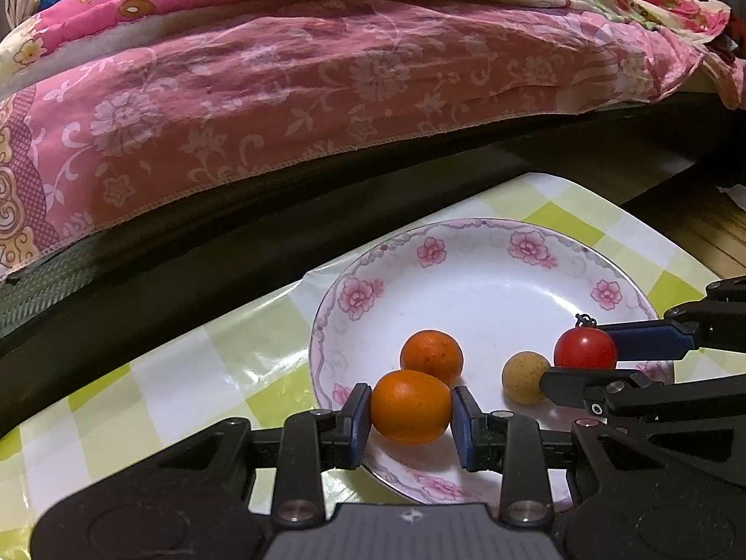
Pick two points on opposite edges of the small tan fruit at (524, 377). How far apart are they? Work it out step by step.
Physical span: about 2.6 cm
Opposite edges: (518, 404), (530, 351)
Apparent span = sqrt((530 - 518)^2 + (404 - 351)^2) = 54 px
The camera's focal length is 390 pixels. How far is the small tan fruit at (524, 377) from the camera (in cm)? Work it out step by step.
Depth = focal length * physical span / apparent span = 390 * 2.6 / 54 = 18.8 cm
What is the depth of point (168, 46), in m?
0.161
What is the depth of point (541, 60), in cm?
28.6
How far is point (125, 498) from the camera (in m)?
0.051
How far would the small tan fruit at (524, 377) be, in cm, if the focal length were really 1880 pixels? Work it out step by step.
Depth = focal length * physical span / apparent span = 1880 * 2.6 / 54 = 90.5 cm
